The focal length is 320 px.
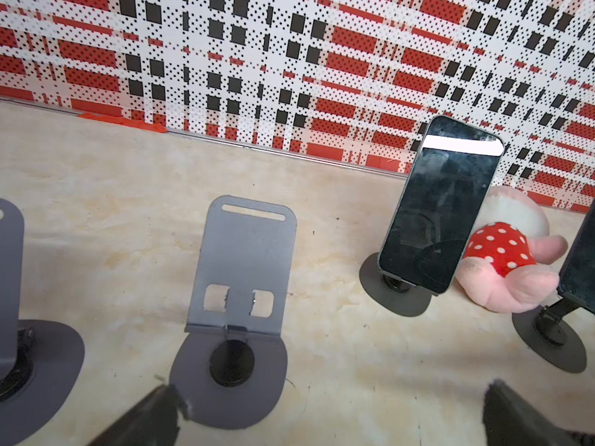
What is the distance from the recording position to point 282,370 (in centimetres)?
25.8

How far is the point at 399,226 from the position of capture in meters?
0.293

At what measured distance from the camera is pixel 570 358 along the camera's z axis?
0.315 meters

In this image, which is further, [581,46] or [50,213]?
[581,46]

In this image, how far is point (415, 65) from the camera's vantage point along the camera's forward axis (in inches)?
19.62

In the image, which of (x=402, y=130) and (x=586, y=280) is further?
(x=402, y=130)

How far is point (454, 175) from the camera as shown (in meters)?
0.279

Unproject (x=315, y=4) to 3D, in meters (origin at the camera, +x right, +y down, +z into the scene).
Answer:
(0.028, -0.287, 0.447)

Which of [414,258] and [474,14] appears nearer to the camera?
[414,258]

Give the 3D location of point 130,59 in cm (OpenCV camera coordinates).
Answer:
(-23.6, -22.0, 48.9)

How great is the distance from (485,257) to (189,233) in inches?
12.61

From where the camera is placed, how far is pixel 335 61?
0.495 metres

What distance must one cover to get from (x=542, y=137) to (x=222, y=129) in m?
0.598

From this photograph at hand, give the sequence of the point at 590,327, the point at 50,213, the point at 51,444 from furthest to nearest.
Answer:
the point at 590,327
the point at 50,213
the point at 51,444

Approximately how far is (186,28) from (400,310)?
45.1 cm

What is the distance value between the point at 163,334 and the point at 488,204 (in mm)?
382

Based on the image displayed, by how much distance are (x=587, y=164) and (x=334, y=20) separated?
1.898 ft

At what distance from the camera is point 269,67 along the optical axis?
500 millimetres

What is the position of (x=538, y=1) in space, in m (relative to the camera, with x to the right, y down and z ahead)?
(0.358, -0.308, 0.436)

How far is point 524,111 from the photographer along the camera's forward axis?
21.37 inches

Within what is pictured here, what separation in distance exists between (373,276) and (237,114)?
347 mm

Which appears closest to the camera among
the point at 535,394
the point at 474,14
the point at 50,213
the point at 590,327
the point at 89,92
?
the point at 535,394

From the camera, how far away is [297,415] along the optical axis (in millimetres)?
236
